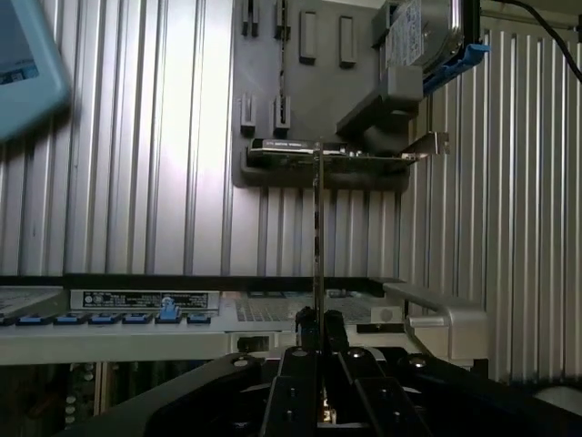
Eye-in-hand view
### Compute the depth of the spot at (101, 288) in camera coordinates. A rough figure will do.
About 14 in from the camera.

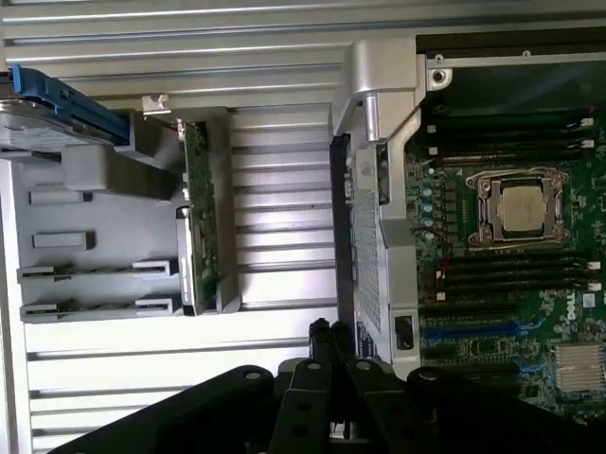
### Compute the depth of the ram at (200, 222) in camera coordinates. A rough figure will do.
About 12 in from the camera.

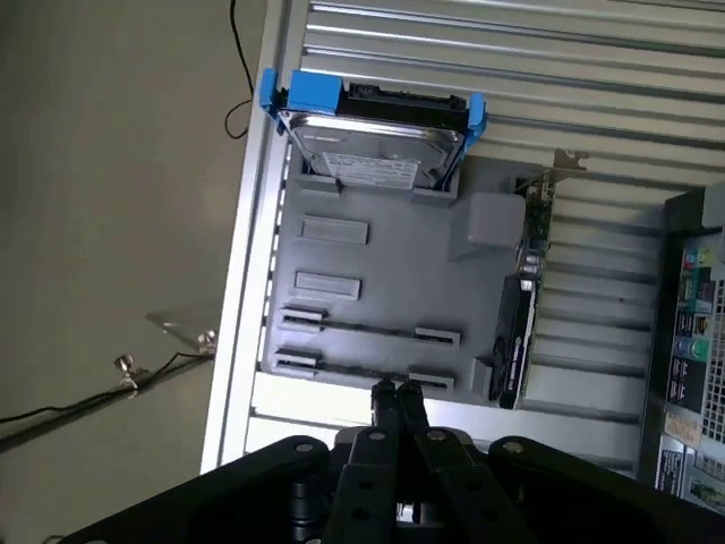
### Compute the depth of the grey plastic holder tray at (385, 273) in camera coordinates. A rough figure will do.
About 15 in from the camera.

